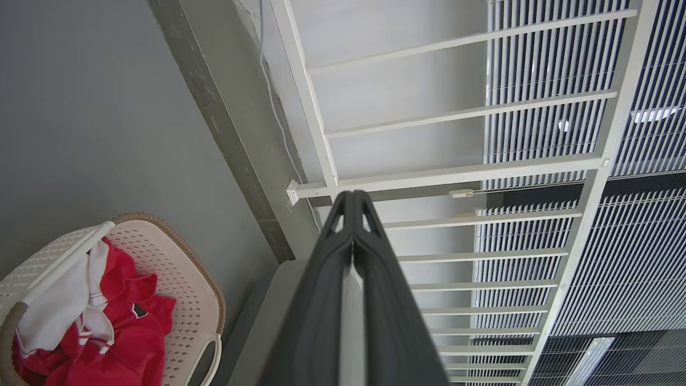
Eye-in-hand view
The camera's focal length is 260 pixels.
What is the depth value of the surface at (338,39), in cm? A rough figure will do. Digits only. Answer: 86
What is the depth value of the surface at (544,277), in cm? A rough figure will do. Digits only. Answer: 106
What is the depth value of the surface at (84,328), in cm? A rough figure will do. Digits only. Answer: 32
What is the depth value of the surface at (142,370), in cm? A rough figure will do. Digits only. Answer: 38
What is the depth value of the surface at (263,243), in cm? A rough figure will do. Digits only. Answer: 88
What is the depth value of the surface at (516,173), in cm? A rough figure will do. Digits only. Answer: 80
